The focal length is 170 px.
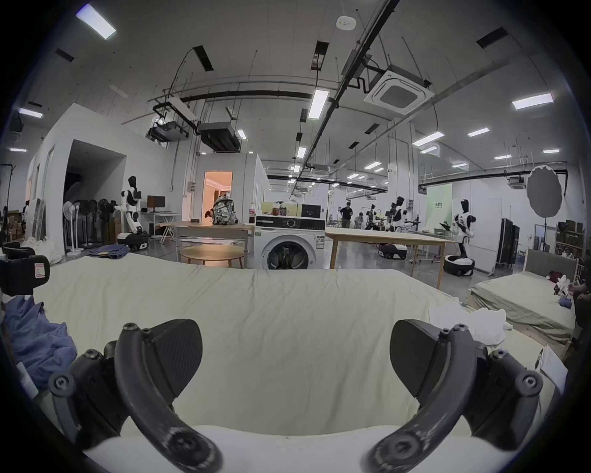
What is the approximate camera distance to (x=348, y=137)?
7.788m

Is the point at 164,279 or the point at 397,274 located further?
the point at 397,274

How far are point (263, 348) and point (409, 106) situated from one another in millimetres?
4153

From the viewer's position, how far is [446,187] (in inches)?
134.38

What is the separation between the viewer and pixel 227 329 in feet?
1.258

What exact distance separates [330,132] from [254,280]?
28.815ft

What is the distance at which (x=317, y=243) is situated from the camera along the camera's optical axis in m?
1.444

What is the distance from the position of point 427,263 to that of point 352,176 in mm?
5338

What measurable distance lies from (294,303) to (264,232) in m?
0.902

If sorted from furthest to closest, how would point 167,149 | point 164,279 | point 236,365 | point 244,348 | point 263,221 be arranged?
point 167,149
point 263,221
point 164,279
point 244,348
point 236,365

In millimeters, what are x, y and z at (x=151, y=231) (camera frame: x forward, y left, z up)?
(4074, 4271, 152)

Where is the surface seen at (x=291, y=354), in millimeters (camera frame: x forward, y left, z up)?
(324, 7, -256)

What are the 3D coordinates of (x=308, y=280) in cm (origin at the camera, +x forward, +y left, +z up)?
(77.5, -6.0, -20.0)

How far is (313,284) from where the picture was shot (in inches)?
28.66

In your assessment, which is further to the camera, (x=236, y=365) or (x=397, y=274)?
(x=397, y=274)

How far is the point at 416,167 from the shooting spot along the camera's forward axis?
551.2 centimetres

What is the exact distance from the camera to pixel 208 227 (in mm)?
1400

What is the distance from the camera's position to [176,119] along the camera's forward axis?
12.866 ft

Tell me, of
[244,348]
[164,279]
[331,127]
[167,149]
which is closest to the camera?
[244,348]

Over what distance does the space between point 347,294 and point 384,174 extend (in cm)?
819.3

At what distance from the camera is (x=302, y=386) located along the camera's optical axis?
0.789 ft

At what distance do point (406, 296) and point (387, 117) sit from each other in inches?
298.65

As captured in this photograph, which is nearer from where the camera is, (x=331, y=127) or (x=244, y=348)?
(x=244, y=348)
